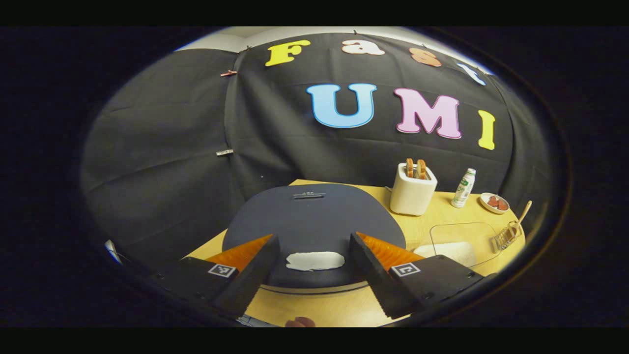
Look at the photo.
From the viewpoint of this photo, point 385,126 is 65.3 cm away.
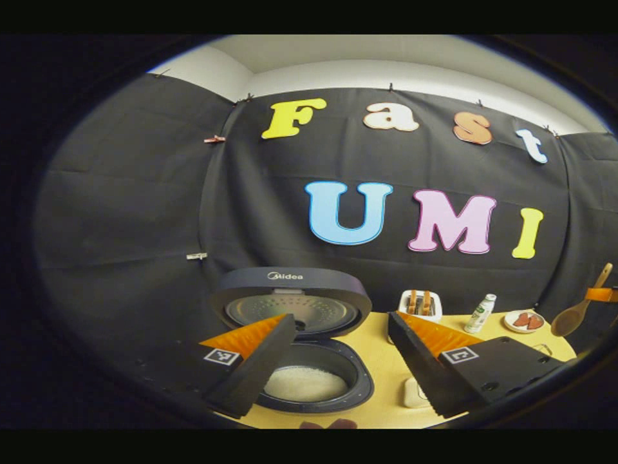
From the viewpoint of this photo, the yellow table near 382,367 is 41.0 cm away.
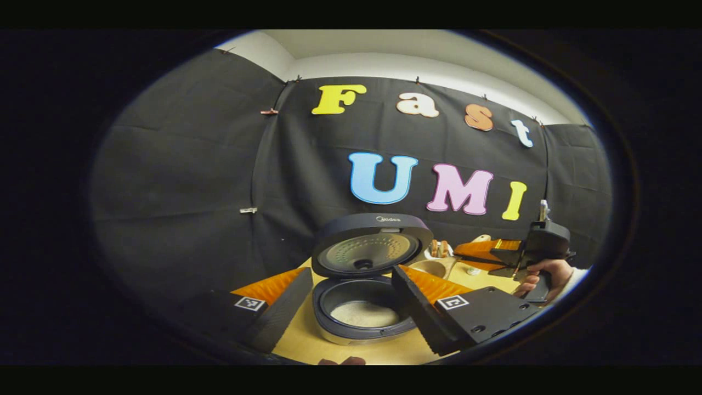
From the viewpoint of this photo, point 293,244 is 97.2 cm away.
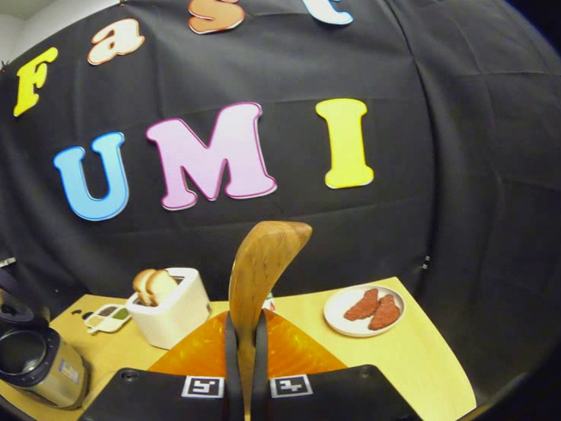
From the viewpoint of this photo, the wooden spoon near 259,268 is 10.9 cm away.
